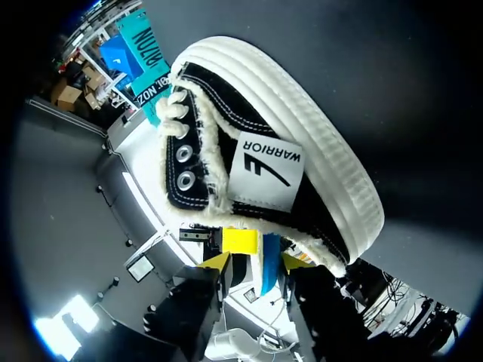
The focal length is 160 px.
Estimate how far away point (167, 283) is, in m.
2.90
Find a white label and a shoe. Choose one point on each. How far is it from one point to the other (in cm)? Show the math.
White label: at (267, 166), depth ≈ 8.1 cm
Shoe: at (253, 157), depth ≈ 8.1 cm
Gap in the image plane ≈ 0.8 cm
Depth gap = 8.1 − 8.1 = 0.0 cm
Total distance = √(gap in the image plane² + depth gap²) = √(0.8² + 0.0²) = 0.8 cm
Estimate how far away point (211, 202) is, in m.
0.08
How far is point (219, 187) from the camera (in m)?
0.08
